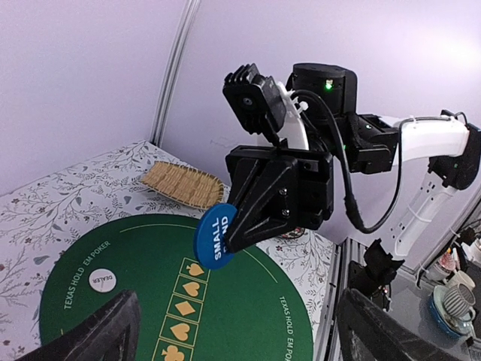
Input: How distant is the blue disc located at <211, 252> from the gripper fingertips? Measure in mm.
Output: 76 millimetres.
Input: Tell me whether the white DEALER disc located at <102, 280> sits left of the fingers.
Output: Yes.
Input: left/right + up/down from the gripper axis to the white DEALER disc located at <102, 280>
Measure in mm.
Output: Left 230 millimetres / down 227 millimetres.
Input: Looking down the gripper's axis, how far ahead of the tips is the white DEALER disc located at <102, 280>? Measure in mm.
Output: 193 millimetres.
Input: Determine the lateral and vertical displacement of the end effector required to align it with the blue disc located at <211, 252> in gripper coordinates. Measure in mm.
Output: Left 19 millimetres / down 31 millimetres.
